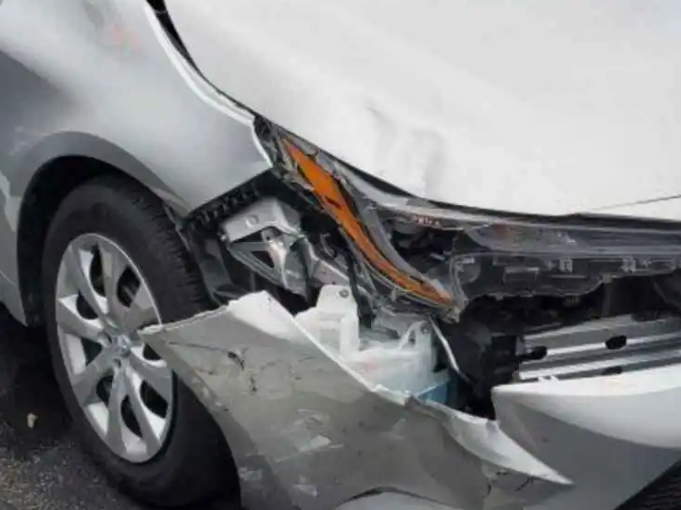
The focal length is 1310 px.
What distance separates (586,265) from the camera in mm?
2105

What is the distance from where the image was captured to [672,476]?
210cm

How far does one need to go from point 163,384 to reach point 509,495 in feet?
2.69

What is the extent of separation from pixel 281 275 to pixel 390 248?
0.80ft

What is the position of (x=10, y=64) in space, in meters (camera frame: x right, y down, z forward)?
(-0.70, -0.40, 2.78)

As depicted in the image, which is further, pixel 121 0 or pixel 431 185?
pixel 121 0

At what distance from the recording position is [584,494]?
2.09 metres

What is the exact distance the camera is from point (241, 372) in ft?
7.22

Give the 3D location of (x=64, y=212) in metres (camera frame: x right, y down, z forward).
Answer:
(-0.57, -0.09, 2.73)

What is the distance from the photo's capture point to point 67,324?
2.84m

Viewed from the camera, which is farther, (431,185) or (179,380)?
(179,380)

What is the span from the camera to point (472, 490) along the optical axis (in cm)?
211

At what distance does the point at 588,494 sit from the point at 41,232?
4.56 ft

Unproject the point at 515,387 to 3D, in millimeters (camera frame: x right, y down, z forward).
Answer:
(270, 203, 2028)

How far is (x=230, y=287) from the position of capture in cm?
240

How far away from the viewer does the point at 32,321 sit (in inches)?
119

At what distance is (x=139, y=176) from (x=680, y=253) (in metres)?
1.01

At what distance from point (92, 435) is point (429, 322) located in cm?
107

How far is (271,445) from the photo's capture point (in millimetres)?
2242

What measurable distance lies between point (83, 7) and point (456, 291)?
1051 millimetres
